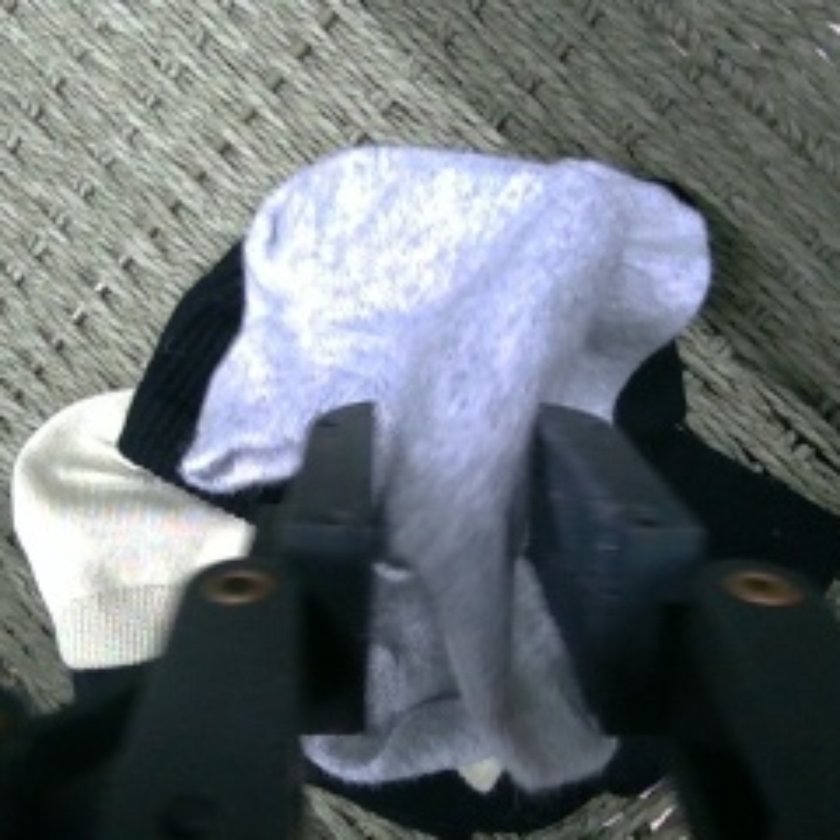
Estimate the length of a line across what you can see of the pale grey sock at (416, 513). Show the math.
Actual size: about 9.9 cm
Edge pixels: (364, 778), (487, 160)
Size in the image = sqrt((487 - 364)^2 + (778 - 160)^2) = 630 px
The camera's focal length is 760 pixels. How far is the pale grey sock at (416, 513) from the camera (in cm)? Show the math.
Distance = focal length * actual size / size in the image = 760 * 9.9 / 630 = 11.9 cm
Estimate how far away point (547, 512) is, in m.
0.095
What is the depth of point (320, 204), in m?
0.138
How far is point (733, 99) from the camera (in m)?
0.176
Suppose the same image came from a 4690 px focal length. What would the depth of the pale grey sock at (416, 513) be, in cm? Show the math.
Distance = focal length * actual size / size in the image = 4690 * 9.9 / 630 = 73.7 cm
